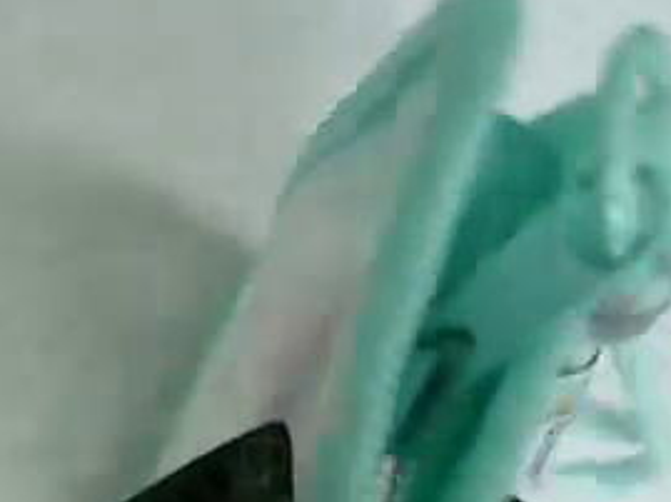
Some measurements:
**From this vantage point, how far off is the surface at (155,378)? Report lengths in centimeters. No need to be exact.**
Roughly 30 cm from the viewpoint.

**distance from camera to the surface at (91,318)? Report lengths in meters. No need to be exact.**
The camera is 0.30 m from the surface at (91,318).

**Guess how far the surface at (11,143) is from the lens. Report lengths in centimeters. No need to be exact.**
30 cm from the camera.

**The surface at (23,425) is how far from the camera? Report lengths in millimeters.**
The surface at (23,425) sits about 291 mm away.

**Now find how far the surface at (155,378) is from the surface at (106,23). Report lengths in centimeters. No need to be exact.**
I get 10 cm.

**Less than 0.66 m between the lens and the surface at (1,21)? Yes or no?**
yes

